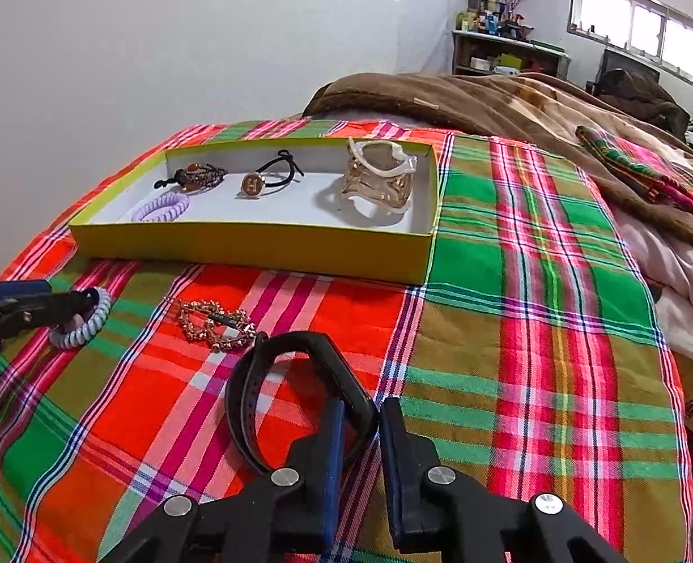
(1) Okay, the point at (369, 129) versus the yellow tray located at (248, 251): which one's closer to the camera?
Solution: the yellow tray located at (248, 251)
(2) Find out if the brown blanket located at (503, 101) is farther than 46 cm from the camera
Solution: yes
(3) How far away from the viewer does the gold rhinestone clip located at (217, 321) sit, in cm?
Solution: 17.3 cm
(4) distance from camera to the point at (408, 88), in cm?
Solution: 50.8 cm
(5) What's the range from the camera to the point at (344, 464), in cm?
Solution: 11.6 cm
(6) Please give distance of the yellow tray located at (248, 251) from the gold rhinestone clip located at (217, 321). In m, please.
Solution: 0.046 m
